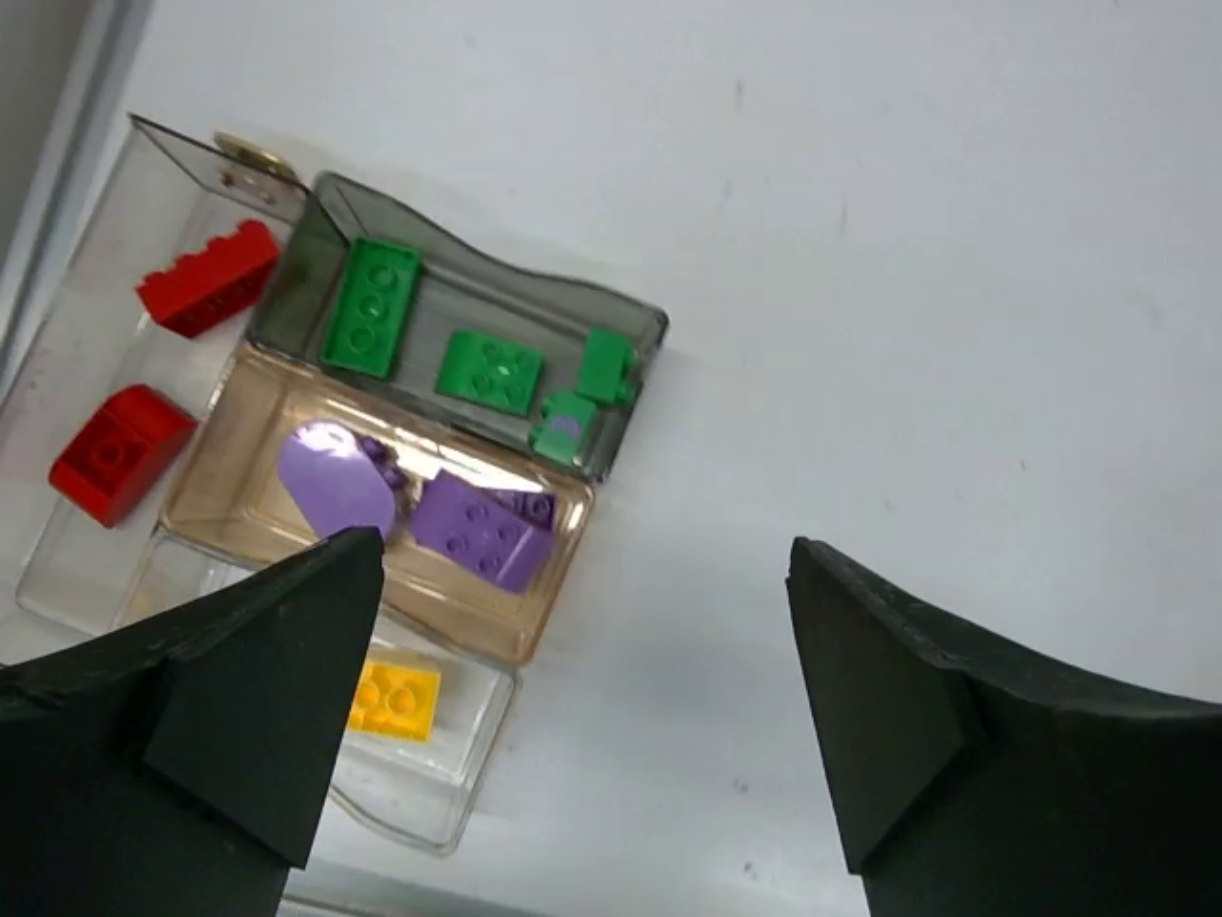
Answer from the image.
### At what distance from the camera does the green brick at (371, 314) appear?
~36.2 centimetres.

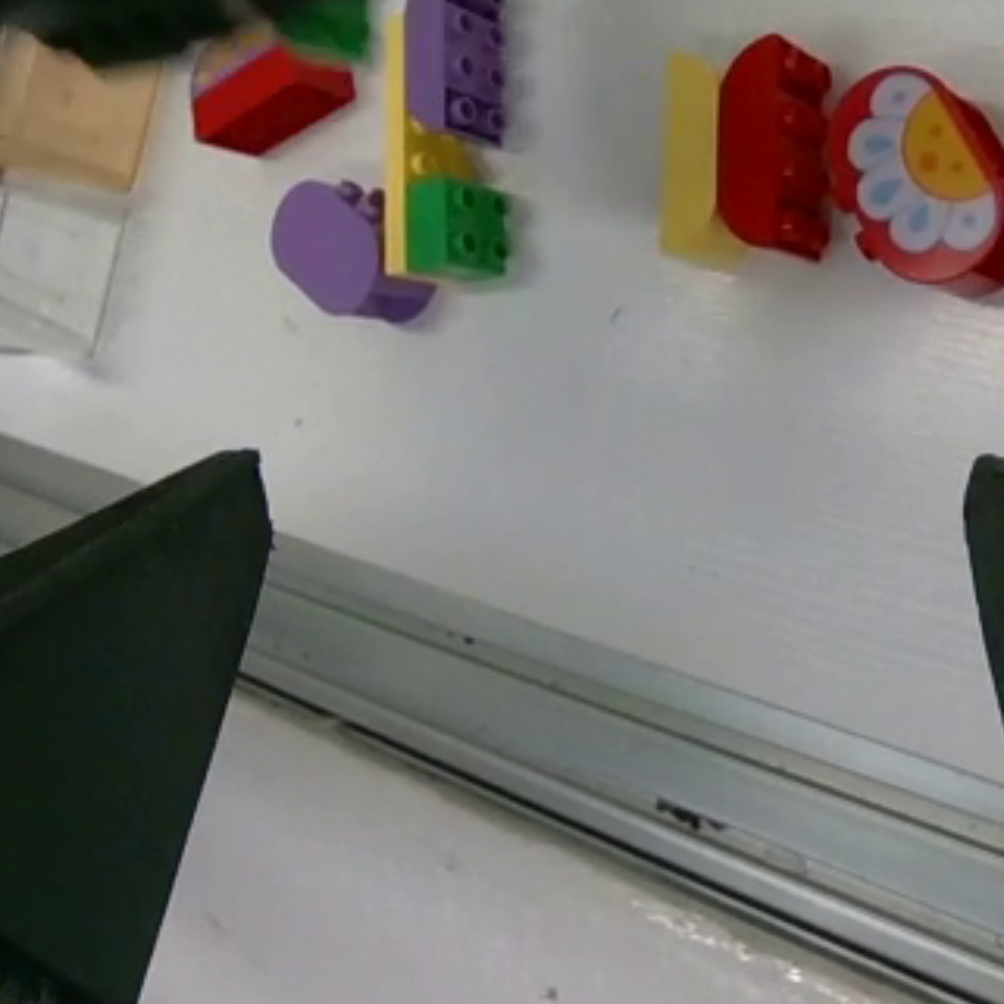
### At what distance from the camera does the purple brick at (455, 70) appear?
~42.6 centimetres.

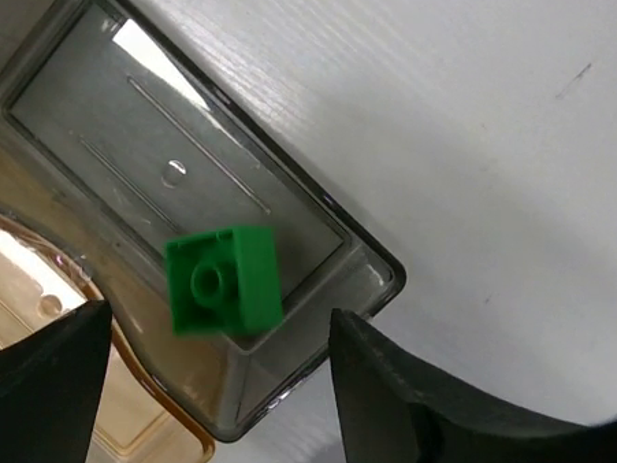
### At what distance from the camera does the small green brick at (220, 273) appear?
~18.8 centimetres.

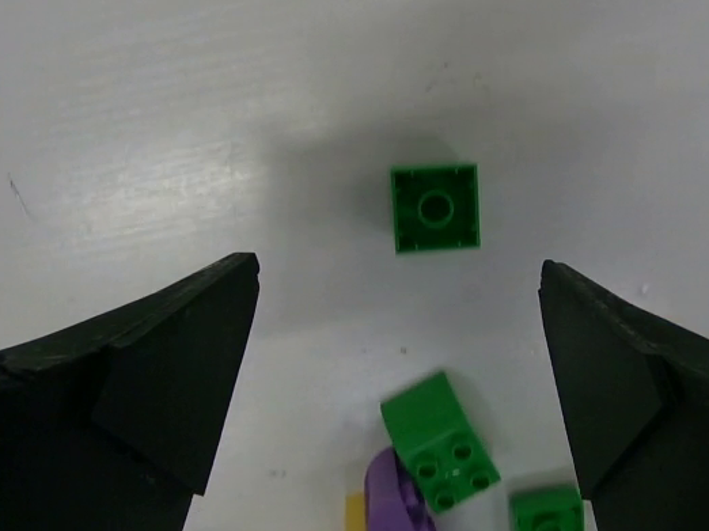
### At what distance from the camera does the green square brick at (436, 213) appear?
~19.7 centimetres.

